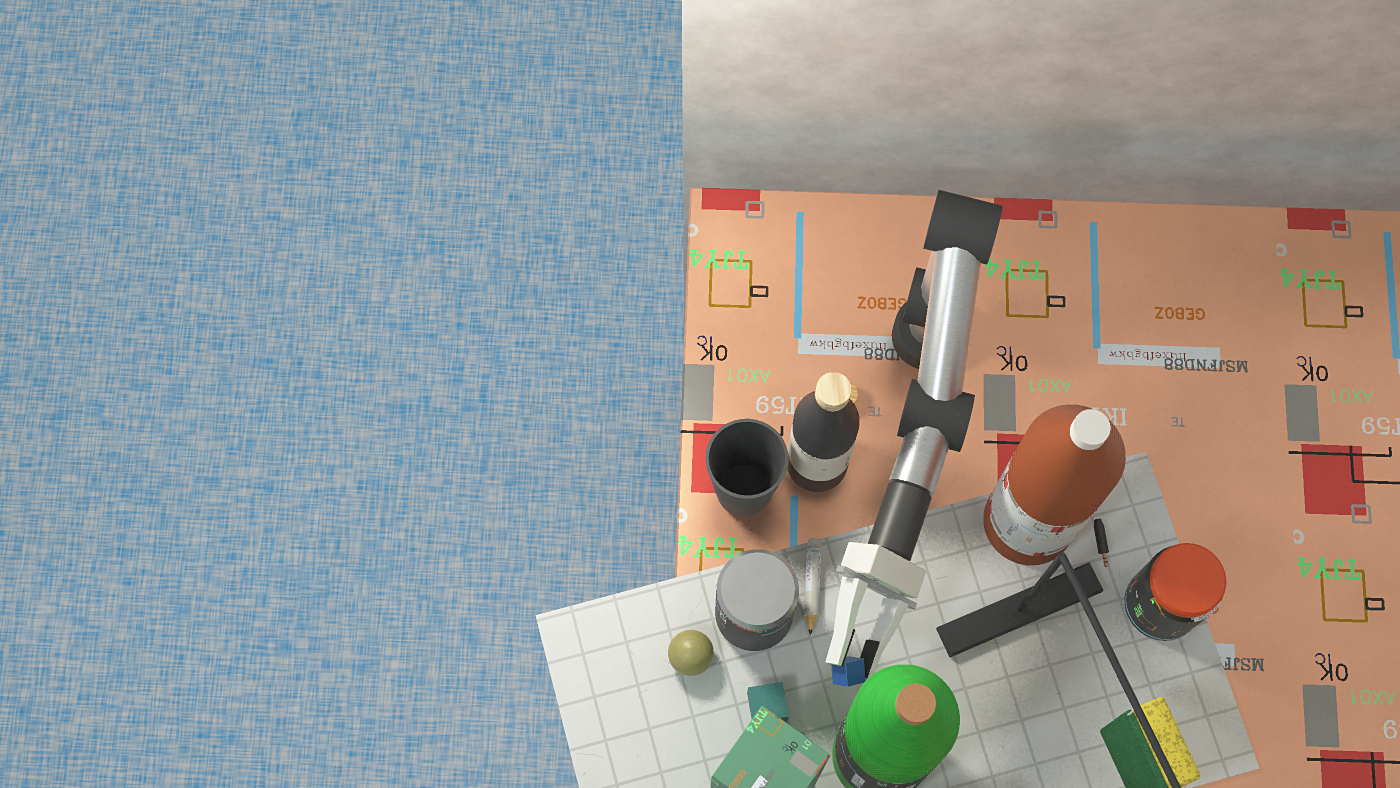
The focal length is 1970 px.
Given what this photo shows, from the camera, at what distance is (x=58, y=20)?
298.7cm

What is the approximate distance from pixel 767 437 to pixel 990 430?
9.50 inches

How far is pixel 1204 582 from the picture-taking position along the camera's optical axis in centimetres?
175.9

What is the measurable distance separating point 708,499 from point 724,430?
0.371 ft

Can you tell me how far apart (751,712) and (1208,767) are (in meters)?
0.43

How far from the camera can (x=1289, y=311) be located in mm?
1963

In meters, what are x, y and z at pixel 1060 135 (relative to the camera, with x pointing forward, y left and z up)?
(2.016, -0.369, 0.264)

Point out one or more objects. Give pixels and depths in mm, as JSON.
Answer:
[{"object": "jar", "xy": [1175, 591], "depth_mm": 1757}, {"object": "cup", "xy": [746, 465], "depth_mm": 1908}]

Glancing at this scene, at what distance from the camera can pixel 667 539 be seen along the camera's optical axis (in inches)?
108.07

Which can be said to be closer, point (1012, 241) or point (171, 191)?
point (1012, 241)

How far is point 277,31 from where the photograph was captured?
2983mm

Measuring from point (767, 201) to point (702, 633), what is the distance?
1.491 feet

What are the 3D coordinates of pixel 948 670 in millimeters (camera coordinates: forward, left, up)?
(1849, -233, -259)

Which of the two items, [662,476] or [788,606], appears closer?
[788,606]

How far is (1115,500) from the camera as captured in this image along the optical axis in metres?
1.90

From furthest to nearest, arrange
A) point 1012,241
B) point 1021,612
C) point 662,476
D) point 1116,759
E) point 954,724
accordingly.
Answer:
point 662,476 → point 1012,241 → point 1021,612 → point 1116,759 → point 954,724

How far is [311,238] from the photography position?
288.0 cm

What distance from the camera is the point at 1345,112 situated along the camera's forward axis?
1.95m
